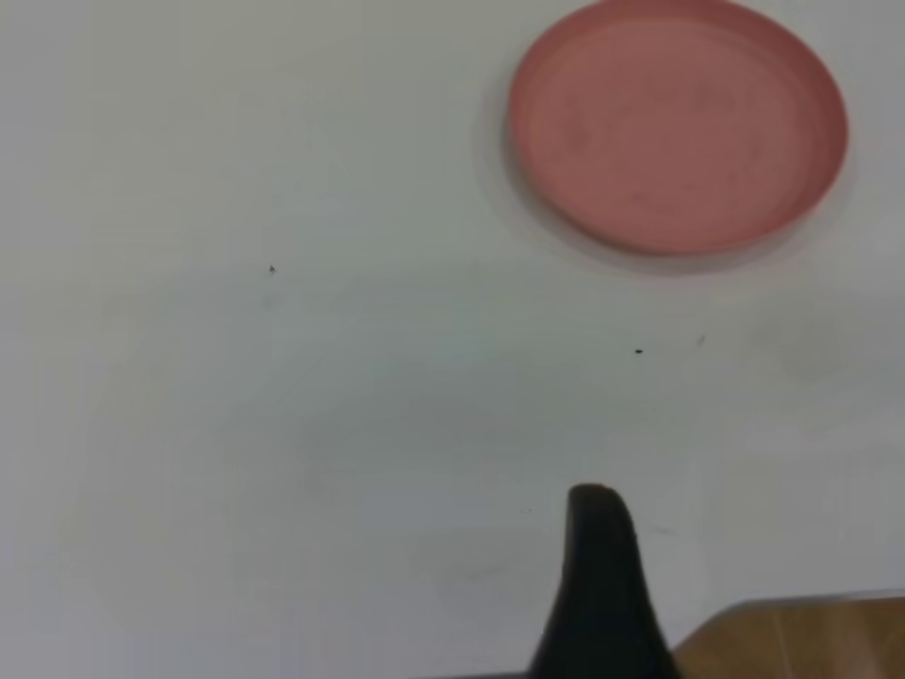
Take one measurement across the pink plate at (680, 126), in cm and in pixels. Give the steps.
Physical span ≈ 19.9 cm
Opposite edges: (509, 126), (846, 126)
Apparent span = 846 - 509 = 337 px
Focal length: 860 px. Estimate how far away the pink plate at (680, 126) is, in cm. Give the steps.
Distance from the camera = focal length * physical span / apparent span = 860 * 19.9 / 337 = 50.8 cm
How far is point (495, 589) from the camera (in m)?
0.418
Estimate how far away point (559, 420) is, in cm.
45.4
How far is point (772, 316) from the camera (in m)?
0.479
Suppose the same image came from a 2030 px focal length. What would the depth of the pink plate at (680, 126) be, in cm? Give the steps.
Distance from the camera = focal length * physical span / apparent span = 2030 * 19.9 / 337 = 119.9 cm
